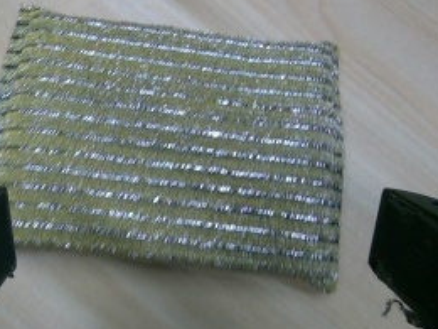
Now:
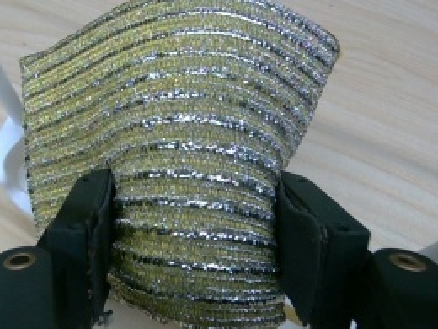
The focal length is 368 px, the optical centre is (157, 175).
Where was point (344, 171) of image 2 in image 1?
out of view
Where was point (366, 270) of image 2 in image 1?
on the gripper
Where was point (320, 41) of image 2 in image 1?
moved
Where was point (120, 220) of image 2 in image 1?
moved
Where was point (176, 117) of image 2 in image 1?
moved
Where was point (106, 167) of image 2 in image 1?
moved
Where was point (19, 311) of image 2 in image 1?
on the gripper
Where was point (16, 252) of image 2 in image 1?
on the gripper
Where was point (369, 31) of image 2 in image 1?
out of view
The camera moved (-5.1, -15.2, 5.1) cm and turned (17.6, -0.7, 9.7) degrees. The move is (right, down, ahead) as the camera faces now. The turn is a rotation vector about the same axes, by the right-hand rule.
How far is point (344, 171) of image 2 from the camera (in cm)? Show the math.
Same point in image 1: out of view, so can't triangulate
Depth ≈ 18.3 cm
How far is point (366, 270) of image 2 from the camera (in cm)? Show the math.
Same point in image 1: it moves with the camera, so can't triangulate
Depth ≈ 6.8 cm
